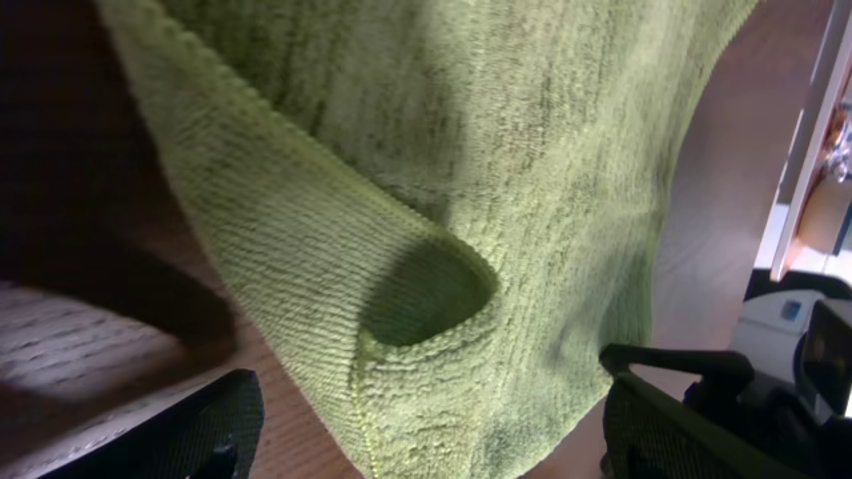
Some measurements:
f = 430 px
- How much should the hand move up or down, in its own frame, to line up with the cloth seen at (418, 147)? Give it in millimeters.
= 41 up
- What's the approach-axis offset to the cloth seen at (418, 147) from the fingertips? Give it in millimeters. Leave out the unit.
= 55
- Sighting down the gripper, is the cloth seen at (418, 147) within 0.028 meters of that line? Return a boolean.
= False
